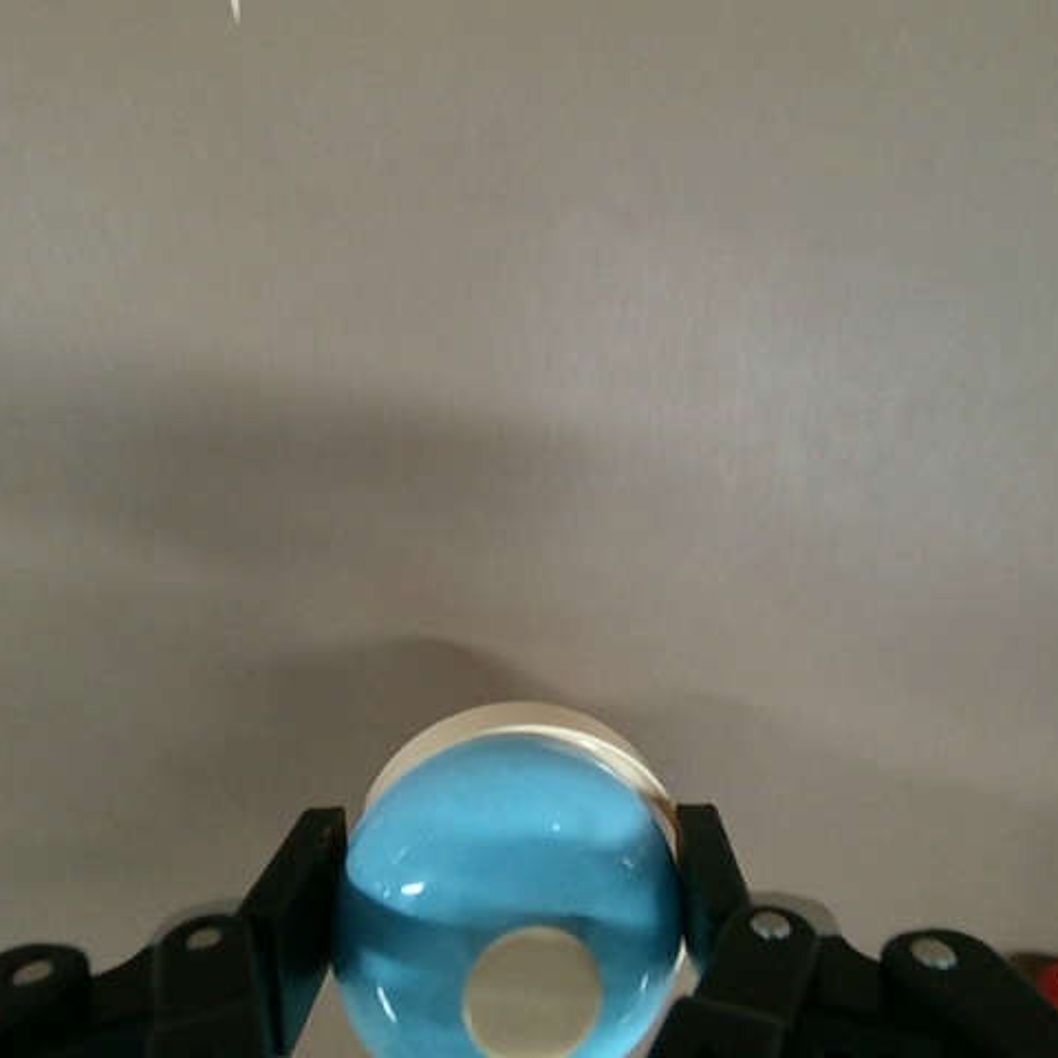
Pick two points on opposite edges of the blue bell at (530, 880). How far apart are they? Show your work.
True span ≈ 5.4 cm
Edges: (340, 880), (679, 880)
Apparent span = 679 − 340 = 339 px
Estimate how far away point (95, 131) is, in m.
0.20
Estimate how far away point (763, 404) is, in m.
0.21
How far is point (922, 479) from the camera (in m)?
0.21
